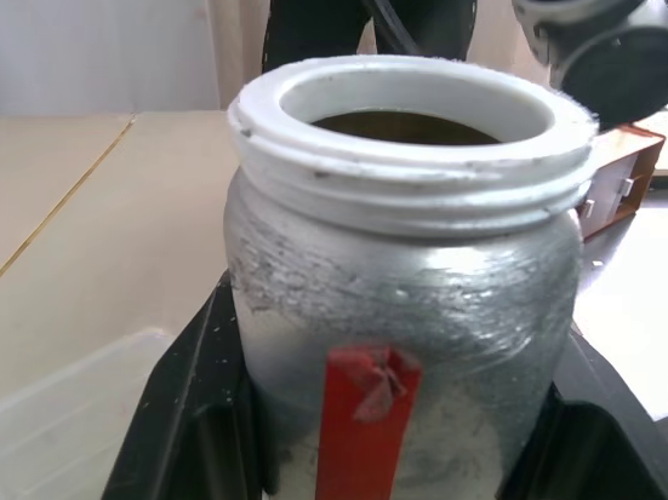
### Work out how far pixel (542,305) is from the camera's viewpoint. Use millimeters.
I'd estimate 57 millimeters.

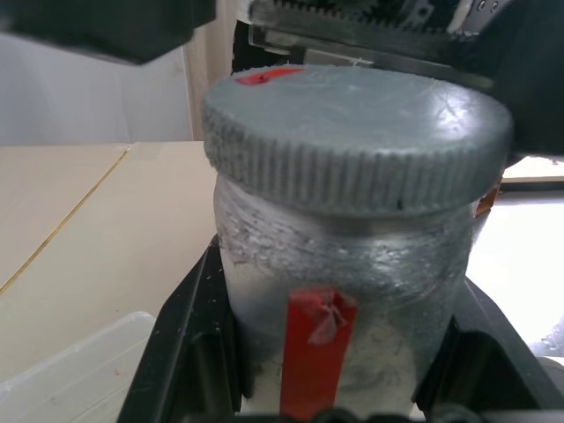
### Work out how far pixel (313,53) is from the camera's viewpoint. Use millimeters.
I'd estimate 79 millimeters.

